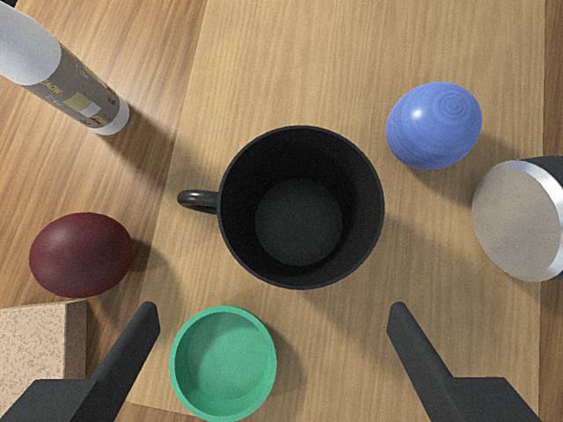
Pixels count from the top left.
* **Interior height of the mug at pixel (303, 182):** 0.084 meters
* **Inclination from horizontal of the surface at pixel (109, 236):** 65 deg
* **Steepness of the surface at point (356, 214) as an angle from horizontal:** 83 deg
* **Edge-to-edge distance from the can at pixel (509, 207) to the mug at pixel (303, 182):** 0.097 meters
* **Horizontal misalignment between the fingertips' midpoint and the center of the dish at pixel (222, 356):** 0.074 meters
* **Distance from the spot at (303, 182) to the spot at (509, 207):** 0.153 meters
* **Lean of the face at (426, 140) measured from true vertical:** 41 deg
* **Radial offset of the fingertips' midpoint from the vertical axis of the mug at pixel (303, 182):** 0.056 meters
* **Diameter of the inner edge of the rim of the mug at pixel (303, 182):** 0.094 meters
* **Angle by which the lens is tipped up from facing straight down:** 10 deg
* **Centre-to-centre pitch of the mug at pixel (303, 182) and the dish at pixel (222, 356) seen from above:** 0.125 meters
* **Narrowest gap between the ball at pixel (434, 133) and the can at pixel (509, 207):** 0.020 meters
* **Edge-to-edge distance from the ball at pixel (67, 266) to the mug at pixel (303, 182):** 0.056 meters
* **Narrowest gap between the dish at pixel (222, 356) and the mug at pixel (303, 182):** 0.040 meters
